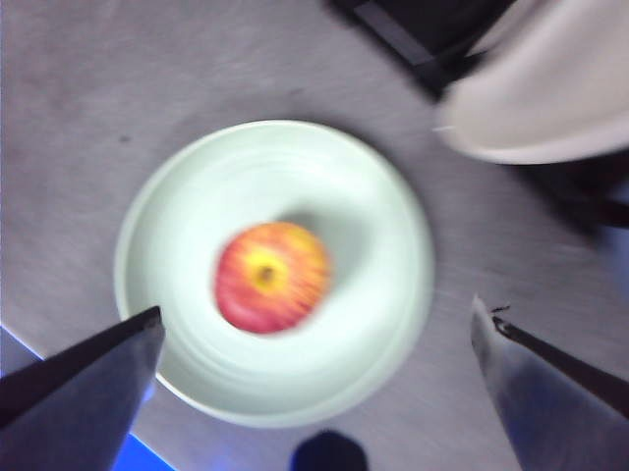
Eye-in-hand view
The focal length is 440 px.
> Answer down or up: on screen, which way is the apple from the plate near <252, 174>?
down
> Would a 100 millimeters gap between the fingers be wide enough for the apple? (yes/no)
yes
